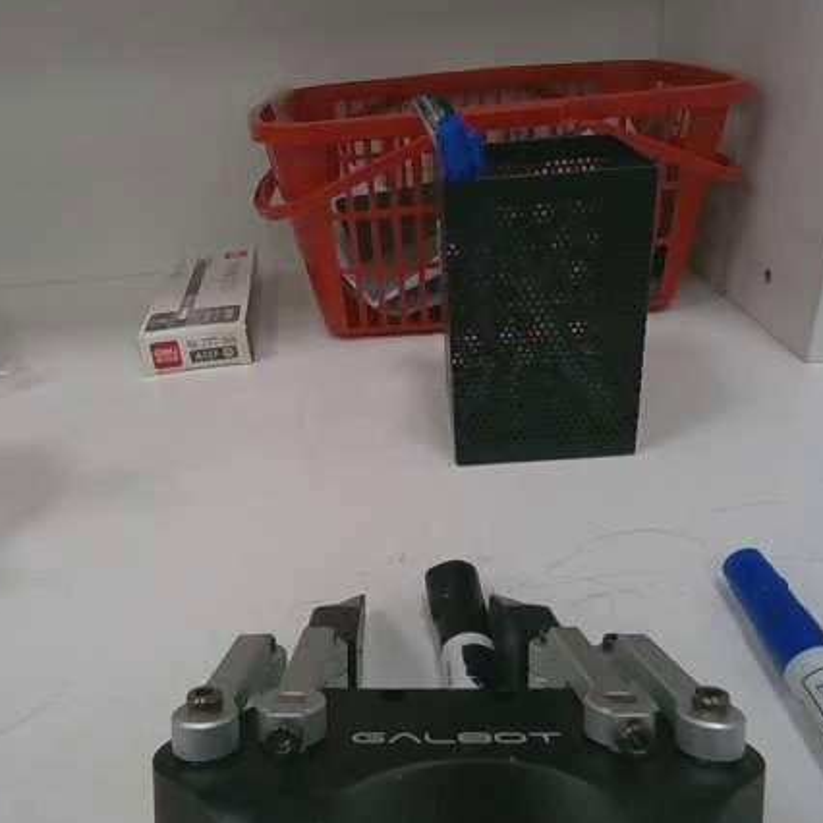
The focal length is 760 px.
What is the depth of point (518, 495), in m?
0.280
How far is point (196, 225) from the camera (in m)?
0.540
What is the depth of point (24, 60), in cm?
48.1
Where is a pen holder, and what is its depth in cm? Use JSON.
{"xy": [545, 240], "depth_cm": 24.9}
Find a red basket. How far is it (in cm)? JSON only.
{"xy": [348, 145], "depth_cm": 35.6}
